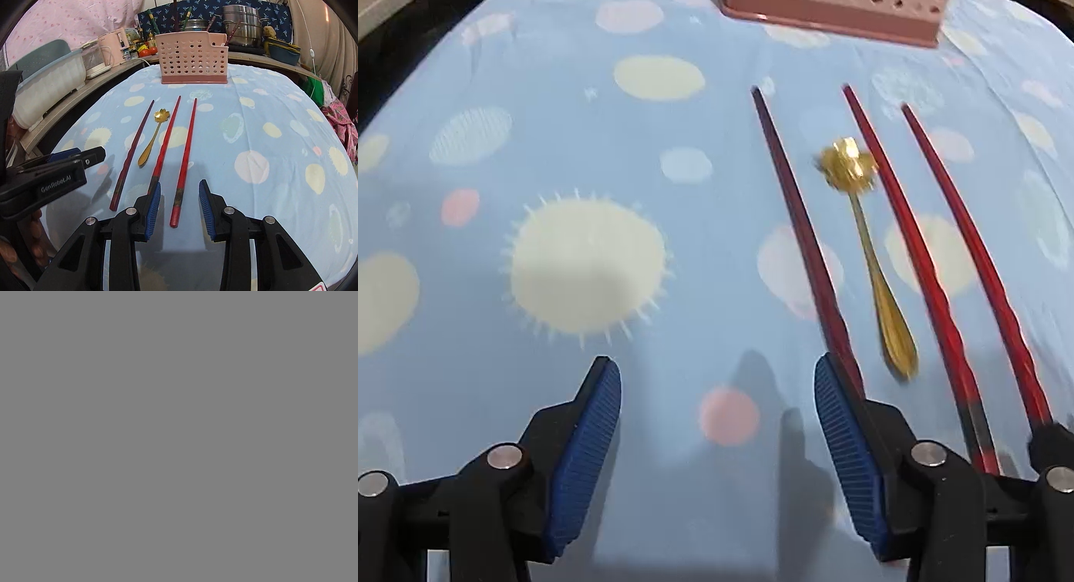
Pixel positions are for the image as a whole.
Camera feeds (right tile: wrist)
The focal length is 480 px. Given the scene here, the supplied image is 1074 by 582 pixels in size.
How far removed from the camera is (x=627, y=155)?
21.4 centimetres

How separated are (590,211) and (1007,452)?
0.627 feet

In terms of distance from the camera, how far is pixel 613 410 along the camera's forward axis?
115 millimetres

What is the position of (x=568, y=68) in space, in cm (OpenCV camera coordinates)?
(-9.0, -13.2, 25.3)

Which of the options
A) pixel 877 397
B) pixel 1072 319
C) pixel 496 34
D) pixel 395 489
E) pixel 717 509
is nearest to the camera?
pixel 395 489

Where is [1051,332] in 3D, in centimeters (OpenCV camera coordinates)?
(15.0, 2.3, 17.4)

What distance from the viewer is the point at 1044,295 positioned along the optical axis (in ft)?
0.611

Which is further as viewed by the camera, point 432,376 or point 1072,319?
point 1072,319

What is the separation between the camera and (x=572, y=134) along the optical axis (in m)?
0.220

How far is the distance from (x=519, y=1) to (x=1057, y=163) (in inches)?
16.80

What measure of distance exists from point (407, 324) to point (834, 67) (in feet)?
0.925

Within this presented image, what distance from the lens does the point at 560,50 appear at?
0.873ft

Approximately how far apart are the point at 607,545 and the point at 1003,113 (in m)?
0.340

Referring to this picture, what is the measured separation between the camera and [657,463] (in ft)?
0.453

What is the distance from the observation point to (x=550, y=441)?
3.35 inches

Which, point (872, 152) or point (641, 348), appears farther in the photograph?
point (872, 152)

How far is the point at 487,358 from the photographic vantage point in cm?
15.1

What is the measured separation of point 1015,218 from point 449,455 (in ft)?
0.900

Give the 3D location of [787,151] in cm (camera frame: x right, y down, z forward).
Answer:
(3.6, -6.8, 22.5)

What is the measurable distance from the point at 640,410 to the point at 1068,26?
1120mm

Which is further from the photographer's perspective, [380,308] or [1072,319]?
[1072,319]

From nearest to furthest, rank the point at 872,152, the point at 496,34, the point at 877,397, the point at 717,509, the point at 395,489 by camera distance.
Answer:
the point at 395,489 → the point at 717,509 → the point at 877,397 → the point at 872,152 → the point at 496,34

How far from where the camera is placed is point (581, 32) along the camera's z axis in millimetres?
281
